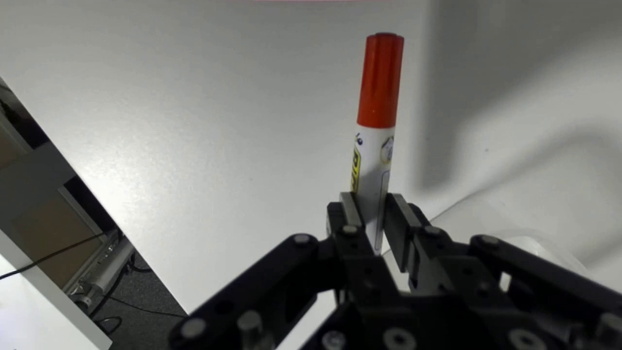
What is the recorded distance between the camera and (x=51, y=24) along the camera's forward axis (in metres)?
0.190

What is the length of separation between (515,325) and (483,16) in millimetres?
160

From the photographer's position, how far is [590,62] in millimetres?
192

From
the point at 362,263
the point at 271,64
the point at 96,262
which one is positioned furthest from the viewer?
the point at 96,262

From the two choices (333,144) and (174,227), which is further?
(174,227)

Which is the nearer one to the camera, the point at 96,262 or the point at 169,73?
the point at 169,73

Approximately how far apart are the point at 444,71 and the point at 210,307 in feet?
0.559

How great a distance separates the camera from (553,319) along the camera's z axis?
106 mm

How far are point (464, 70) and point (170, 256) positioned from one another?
235 mm

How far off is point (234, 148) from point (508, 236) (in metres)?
0.197

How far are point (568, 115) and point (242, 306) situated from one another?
21.3 centimetres

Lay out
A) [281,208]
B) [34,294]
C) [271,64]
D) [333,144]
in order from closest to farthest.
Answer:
[271,64]
[333,144]
[281,208]
[34,294]

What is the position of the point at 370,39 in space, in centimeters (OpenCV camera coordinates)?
(2.3, -5.4, 14.0)

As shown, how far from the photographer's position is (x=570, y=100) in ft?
0.663

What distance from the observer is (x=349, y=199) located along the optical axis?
0.526 ft

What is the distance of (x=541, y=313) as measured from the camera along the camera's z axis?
0.108 metres

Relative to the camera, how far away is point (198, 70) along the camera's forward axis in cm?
19.9

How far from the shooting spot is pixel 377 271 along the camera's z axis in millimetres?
101

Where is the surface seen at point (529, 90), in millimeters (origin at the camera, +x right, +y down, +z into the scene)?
(121, -48, 200)

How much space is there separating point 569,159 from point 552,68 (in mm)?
61

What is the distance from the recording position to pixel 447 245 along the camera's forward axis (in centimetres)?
12.3

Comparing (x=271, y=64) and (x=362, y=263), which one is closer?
(x=362, y=263)

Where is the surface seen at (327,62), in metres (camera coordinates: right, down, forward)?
(0.008, -0.062, 0.196)
